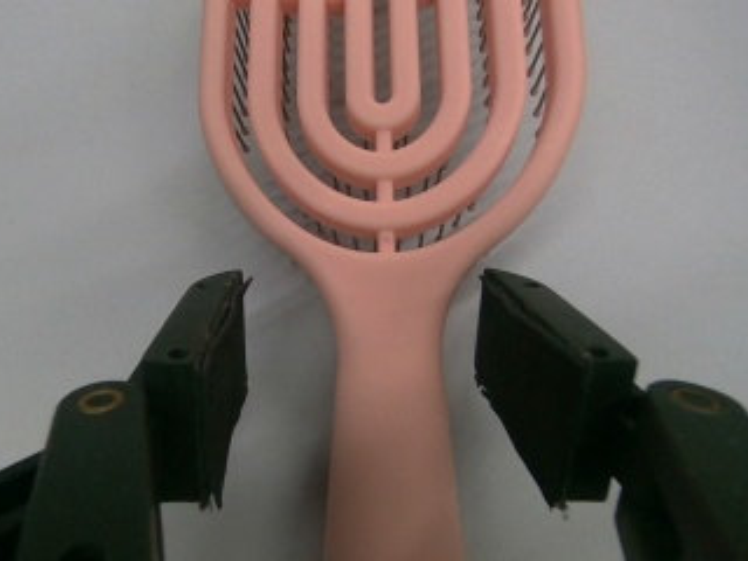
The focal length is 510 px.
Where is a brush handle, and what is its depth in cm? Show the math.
Pixel: (393, 513)
Edges: (335, 419), (447, 419)
Apparent span = 447 - 335 = 112 px
Real span ~ 2.0 cm
Distance from the camera = focal length * real span / apparent span = 510 * 2.0 / 112 = 9.1 cm
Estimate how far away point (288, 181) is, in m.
0.099
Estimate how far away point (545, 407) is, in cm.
7.6
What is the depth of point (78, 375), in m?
0.120
